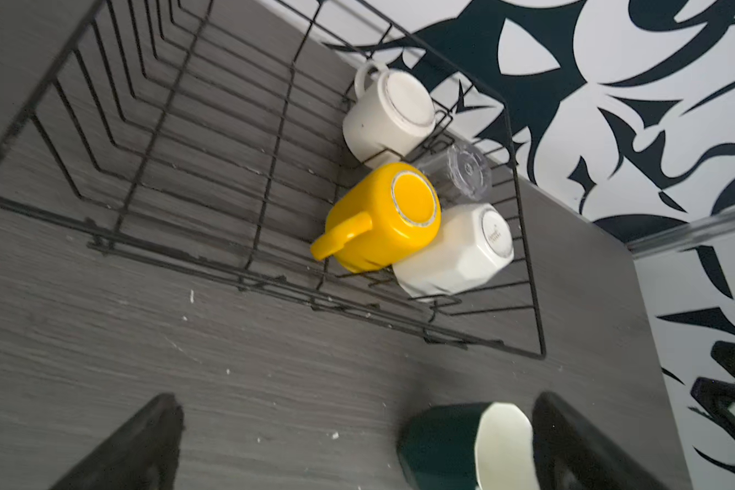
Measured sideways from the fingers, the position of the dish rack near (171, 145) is 6.7 inches left.
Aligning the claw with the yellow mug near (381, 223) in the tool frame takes 1.0 inches right and 2.4 inches down.
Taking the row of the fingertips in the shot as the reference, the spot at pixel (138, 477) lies below it.
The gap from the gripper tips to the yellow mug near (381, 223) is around 8.5 inches.
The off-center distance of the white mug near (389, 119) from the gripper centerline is 1.7 inches right.
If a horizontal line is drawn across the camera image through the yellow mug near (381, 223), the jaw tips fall below it.
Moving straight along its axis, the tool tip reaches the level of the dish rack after 10.9 inches.
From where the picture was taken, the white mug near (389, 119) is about 15.3 inches away.
